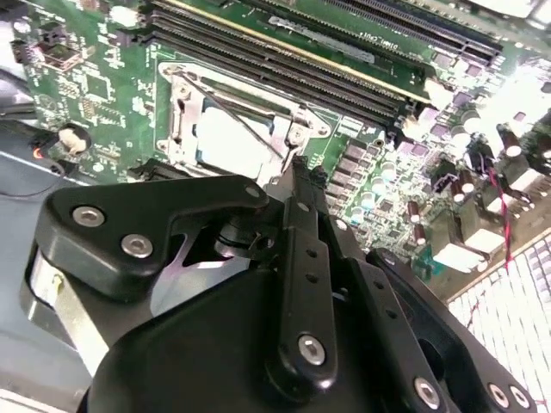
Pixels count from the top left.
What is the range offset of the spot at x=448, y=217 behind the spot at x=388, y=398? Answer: The additional distance from the camera to the spot at x=448, y=217, beyond the spot at x=388, y=398, is 5.7 in.
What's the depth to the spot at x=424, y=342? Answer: The distance from the camera to the spot at x=424, y=342 comes out to 3.8 in.
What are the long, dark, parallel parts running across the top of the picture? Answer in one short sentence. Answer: They are memory slots on a circuit board.
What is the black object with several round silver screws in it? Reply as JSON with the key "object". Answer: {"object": "robot gripper"}
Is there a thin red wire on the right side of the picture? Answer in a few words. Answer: Yes, there is.
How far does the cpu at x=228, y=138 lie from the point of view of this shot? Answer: Seen from the camera, the cpu at x=228, y=138 lies at a depth of 8.0 in.
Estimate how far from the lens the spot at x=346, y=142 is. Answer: In camera coordinates, the spot at x=346, y=142 has a depth of 7.7 in.
